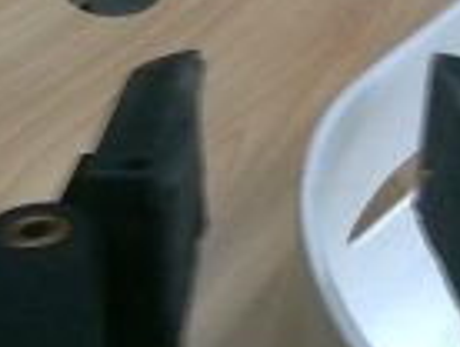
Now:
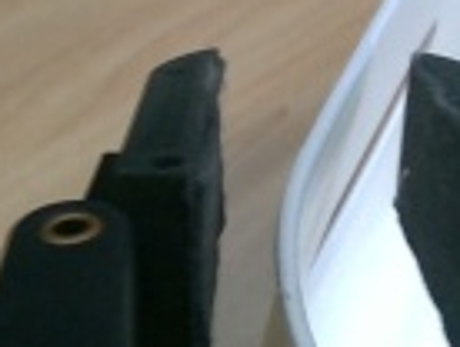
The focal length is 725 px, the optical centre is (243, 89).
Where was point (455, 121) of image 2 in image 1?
on the gripper
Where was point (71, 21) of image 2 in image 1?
out of view
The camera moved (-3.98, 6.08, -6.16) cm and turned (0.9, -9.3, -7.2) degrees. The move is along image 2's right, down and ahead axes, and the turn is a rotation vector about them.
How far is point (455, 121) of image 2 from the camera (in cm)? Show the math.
In image 1: it moves with the camera, so can't triangulate
Depth ≈ 8.5 cm
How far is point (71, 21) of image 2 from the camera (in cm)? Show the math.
In image 1: out of view, so can't triangulate
Depth ≈ 32.8 cm
